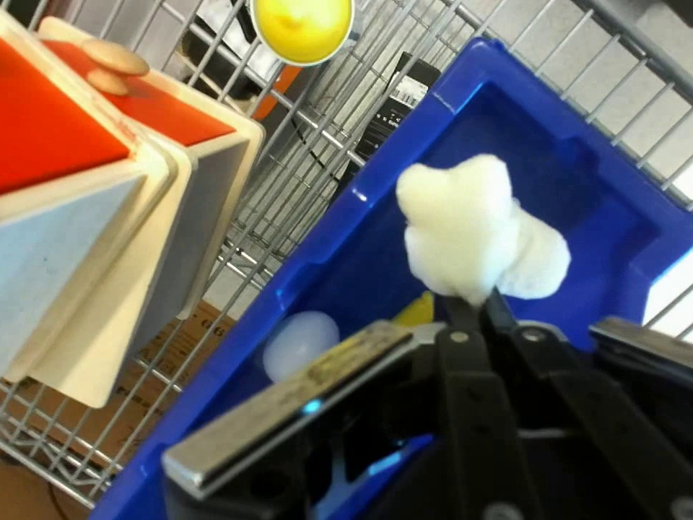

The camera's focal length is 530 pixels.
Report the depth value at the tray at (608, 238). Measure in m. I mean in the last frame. 0.26
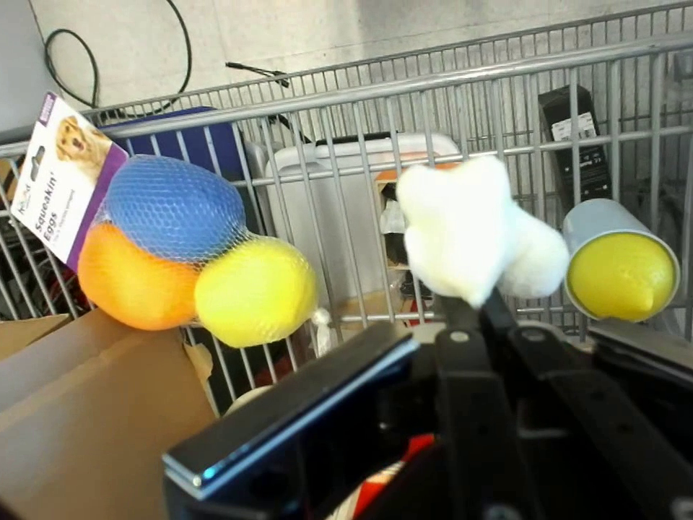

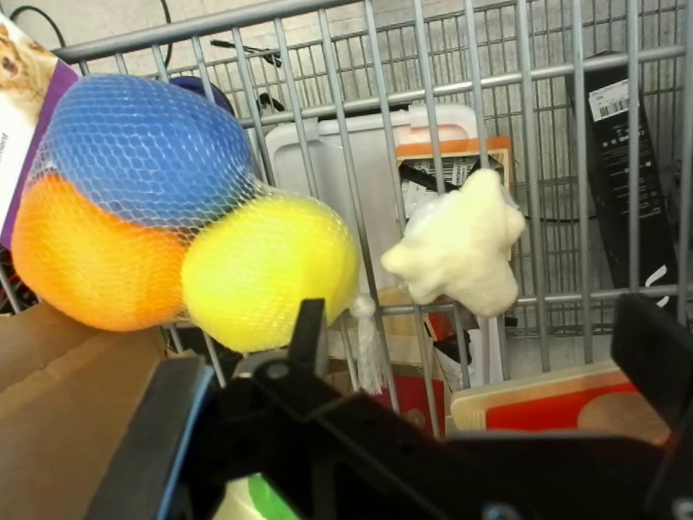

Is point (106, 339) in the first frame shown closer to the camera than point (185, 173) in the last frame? no
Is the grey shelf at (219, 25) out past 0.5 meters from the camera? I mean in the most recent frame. no
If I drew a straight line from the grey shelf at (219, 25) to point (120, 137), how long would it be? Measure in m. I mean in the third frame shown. 0.07
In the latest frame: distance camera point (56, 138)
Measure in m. 0.21
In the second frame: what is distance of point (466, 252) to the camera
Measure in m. 0.16
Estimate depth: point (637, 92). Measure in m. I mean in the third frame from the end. 0.92
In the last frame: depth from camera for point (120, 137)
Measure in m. 0.20
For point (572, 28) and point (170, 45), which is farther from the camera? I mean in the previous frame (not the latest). point (170, 45)
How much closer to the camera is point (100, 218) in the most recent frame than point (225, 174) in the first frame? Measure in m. 0.10
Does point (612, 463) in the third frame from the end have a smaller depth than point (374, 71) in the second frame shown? yes
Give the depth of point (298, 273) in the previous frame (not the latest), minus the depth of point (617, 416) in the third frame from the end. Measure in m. 0.24
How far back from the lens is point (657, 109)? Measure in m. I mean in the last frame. 0.72
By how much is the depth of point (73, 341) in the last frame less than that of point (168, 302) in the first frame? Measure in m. 0.07
